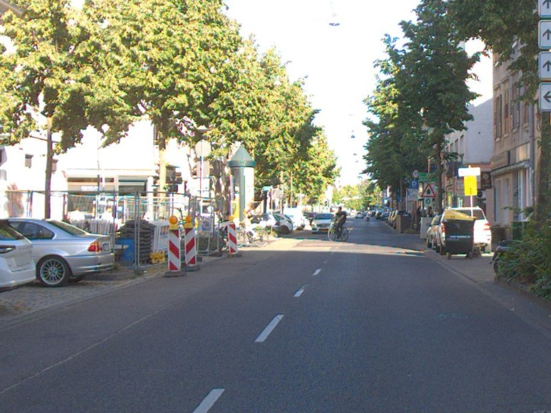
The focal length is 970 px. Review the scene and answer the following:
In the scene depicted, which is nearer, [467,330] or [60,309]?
[467,330]

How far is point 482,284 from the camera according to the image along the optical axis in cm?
2086

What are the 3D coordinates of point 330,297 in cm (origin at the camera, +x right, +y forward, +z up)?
(100, 1769, -159)

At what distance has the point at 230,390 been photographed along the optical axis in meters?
8.62

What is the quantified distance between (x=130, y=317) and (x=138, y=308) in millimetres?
1399

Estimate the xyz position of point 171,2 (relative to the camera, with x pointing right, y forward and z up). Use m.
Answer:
(-3.67, 35.20, 6.92)

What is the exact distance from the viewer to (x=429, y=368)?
9544mm

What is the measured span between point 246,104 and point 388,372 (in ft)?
91.4

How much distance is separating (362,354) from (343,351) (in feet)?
1.38

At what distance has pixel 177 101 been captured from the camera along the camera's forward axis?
34319mm

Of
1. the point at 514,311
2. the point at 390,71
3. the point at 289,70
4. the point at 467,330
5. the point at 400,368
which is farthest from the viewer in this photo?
the point at 289,70

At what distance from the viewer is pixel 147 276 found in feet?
82.4

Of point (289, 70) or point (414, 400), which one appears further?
point (289, 70)

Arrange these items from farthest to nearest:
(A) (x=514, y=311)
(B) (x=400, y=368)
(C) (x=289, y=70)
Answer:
(C) (x=289, y=70) → (A) (x=514, y=311) → (B) (x=400, y=368)

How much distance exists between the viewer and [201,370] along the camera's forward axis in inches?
387

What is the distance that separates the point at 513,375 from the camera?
29.9ft

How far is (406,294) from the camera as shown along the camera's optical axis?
1831cm

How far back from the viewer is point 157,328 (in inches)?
529

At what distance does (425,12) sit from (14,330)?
113ft

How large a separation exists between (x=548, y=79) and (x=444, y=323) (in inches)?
253

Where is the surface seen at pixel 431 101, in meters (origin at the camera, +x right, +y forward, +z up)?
(7.26, 44.77, 4.66)

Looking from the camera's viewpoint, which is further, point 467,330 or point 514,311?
point 514,311

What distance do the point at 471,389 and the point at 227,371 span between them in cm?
245
